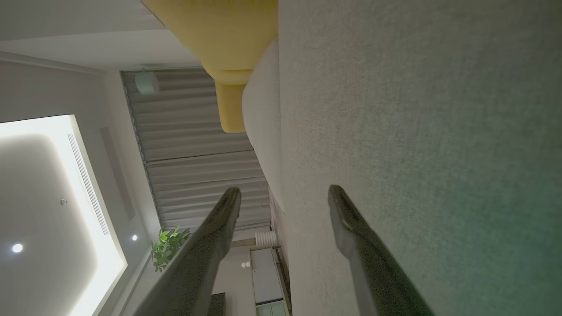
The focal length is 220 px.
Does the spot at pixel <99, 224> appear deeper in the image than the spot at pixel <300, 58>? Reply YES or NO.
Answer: YES
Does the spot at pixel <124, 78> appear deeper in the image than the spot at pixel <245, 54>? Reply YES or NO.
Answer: YES
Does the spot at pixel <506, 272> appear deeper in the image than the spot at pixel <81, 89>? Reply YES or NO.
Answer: NO
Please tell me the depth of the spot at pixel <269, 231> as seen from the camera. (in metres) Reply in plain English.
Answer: The camera's distance to the spot at pixel <269, 231> comes out to 3.60 m.
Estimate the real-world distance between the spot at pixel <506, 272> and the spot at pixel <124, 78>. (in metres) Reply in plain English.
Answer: The straight-line distance between the spot at pixel <506, 272> and the spot at pixel <124, 78> is 4.11 m.
